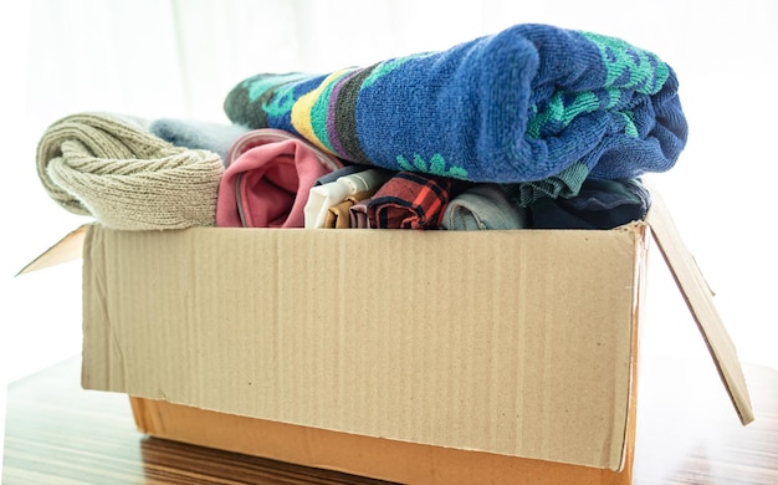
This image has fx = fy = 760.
**Question:** Which is the more distant of the pink folded shirt and the cardboard box flap near (699, 302)? Answer in a sentence.
**Answer:** The pink folded shirt is more distant.

**Question:** Estimate the pink folded shirt's real width, not how big it looks in the image. Tell me briefly.
**Answer:** 9.8 cm wide.

**Question:** Estimate the distance between the camera and the cream cable knit fabric near (127, 173). Answer in a sentence.
**Answer:** I'd say 58.3 cm.

